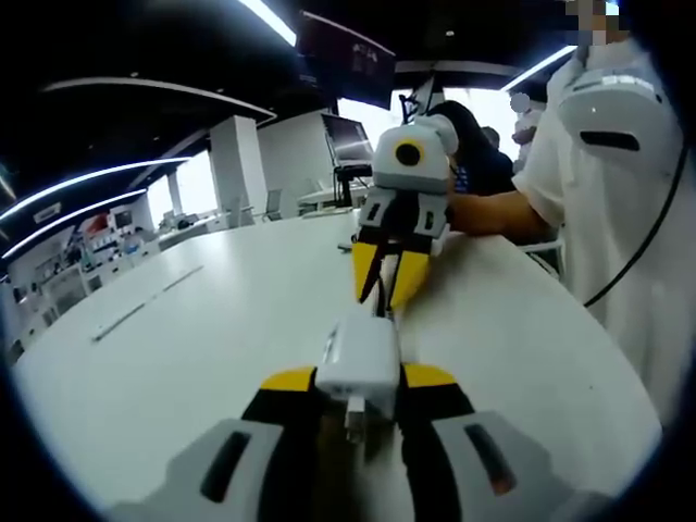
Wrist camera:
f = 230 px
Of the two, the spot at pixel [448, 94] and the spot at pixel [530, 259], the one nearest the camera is the spot at pixel [530, 259].
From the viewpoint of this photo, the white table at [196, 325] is twenty centimetres away.
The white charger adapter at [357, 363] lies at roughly nine centimetres from the camera.
